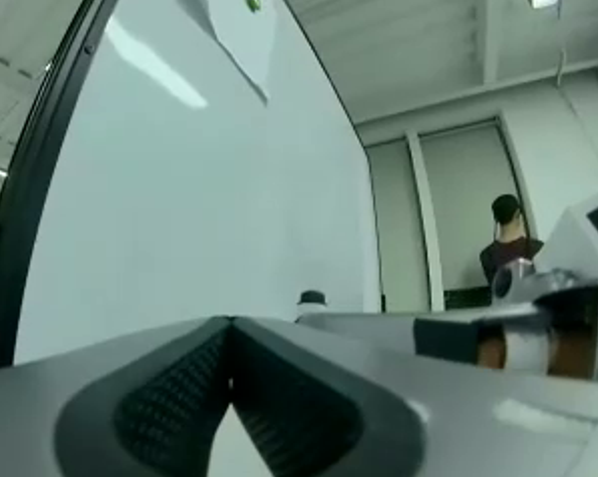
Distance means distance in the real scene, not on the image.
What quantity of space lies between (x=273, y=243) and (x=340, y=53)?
2164 millimetres

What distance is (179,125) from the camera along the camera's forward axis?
202 millimetres

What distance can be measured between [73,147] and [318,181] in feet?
1.435

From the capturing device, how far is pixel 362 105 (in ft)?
8.560

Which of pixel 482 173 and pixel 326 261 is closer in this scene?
pixel 326 261

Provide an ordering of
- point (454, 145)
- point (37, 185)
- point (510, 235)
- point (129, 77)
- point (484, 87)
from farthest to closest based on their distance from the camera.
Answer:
point (454, 145) > point (484, 87) > point (510, 235) > point (129, 77) > point (37, 185)

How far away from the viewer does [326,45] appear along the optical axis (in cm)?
190.8

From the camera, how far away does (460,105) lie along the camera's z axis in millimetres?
2418

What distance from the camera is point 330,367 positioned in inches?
3.07

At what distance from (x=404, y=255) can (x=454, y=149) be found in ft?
3.337

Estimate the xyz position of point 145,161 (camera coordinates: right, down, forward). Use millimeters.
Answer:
(-96, -47, 170)

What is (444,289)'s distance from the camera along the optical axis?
2350 millimetres

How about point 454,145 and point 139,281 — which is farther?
point 454,145

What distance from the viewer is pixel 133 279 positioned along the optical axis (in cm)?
16.0

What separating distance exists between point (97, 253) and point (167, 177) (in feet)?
0.245

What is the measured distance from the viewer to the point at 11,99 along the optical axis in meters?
1.875

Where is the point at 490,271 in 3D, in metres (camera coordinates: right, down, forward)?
(1.153, 0.229, 1.777)

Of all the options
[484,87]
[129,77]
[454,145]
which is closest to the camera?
[129,77]

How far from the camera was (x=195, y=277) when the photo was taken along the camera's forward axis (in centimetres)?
21.5

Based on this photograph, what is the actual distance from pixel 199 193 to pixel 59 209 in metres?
0.116

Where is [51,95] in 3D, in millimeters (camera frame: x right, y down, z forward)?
(-121, -67, 106)

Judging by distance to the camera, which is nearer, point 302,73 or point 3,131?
point 302,73

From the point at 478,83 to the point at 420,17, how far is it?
843 millimetres
